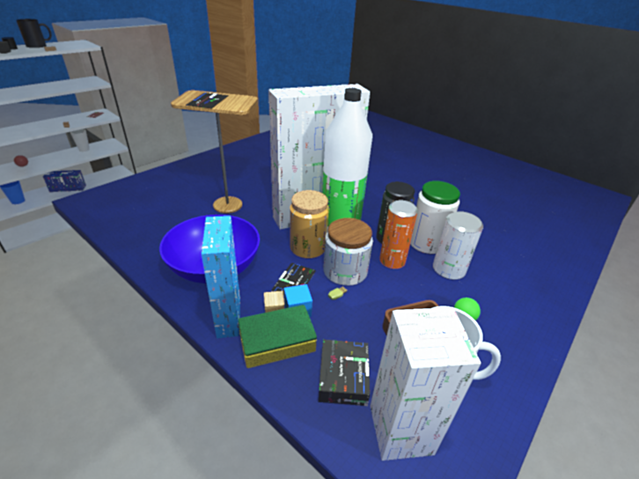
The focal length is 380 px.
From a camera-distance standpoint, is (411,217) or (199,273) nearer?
(199,273)

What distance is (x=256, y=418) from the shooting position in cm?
136.9

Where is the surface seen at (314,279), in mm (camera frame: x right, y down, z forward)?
(-9, 77, 725)

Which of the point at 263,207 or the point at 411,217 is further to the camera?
the point at 263,207

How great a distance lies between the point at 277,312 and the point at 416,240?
34.8 cm

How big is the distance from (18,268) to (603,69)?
2504 millimetres

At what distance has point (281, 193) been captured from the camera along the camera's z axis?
793mm

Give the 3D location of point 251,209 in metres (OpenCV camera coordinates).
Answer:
(-0.163, -0.072, 0.908)

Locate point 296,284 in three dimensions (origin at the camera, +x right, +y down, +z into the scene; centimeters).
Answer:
(-4.3, 8.5, 71.0)

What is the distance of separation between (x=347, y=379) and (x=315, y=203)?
32.4cm

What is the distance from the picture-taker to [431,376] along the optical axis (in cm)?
36.5

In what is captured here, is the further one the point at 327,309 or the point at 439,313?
the point at 327,309

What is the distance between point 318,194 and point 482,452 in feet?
1.613

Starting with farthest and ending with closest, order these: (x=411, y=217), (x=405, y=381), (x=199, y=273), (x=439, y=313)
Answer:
1. (x=411, y=217)
2. (x=199, y=273)
3. (x=439, y=313)
4. (x=405, y=381)

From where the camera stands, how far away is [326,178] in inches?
29.16

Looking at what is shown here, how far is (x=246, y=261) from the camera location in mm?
669

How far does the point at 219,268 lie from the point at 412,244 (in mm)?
444

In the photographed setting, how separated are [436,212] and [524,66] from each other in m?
0.687

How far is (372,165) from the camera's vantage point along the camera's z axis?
112.4 centimetres

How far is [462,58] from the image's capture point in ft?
3.922

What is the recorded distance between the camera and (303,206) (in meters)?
0.702

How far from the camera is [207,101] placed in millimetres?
748

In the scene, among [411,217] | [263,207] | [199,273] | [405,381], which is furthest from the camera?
[263,207]
